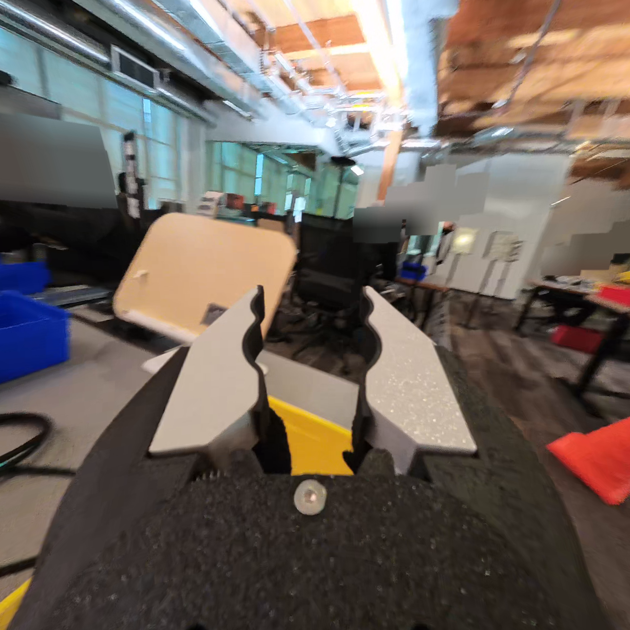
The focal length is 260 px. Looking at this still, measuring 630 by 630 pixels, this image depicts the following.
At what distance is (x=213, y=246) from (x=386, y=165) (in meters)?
4.924

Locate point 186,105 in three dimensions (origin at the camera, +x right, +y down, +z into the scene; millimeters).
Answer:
(-2410, -3926, 4945)

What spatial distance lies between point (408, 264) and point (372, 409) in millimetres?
2326

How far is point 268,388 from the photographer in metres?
0.560

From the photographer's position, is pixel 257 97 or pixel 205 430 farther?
pixel 257 97

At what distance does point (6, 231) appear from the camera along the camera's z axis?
1.146 meters

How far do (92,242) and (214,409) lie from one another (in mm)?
1513

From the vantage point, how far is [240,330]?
99 millimetres

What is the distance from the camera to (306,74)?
4407 millimetres

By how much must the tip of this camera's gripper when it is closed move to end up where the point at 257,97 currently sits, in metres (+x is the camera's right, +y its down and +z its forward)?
(-1.027, -3.844, 4.540)

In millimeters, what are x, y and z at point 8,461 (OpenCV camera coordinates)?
(-367, 175, 316)

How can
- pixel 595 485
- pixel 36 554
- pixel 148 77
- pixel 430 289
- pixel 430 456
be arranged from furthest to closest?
pixel 148 77
pixel 430 289
pixel 595 485
pixel 36 554
pixel 430 456

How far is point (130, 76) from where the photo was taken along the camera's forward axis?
13.103 feet

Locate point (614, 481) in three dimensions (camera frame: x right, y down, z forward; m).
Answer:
(1.394, 0.775, 1.230)

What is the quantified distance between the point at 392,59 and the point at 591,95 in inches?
106.73

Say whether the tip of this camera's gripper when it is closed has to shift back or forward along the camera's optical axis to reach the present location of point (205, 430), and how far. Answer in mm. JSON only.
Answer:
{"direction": "back", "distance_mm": 87}

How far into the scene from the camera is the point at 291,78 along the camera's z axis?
14.048 feet

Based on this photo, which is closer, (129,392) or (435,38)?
(129,392)

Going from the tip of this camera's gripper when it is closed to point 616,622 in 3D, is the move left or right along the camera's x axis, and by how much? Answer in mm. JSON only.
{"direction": "right", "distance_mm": 923}

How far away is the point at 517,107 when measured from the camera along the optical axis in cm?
405.6

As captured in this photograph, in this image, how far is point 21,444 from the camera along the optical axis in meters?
0.356

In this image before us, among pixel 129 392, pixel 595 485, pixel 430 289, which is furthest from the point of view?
pixel 430 289

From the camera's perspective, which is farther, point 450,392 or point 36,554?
point 36,554

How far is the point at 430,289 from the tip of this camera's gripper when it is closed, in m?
2.287

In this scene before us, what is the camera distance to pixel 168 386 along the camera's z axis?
7.7cm

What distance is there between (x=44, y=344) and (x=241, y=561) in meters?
0.669

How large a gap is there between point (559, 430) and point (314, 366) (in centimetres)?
162.3
